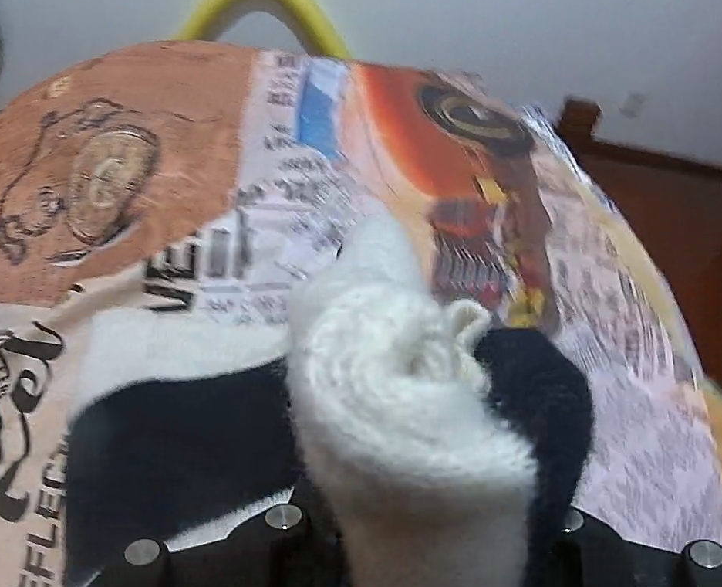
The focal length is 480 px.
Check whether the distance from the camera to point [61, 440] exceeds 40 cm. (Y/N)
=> N
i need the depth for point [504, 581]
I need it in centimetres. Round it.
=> 6 cm
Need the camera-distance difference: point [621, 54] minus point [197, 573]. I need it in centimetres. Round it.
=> 117 cm
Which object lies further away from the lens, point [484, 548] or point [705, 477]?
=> Point [705, 477]
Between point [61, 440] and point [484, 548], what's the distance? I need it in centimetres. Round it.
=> 29 cm
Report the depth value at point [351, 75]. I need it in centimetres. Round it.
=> 55 cm
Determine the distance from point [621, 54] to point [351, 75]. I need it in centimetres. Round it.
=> 121 cm
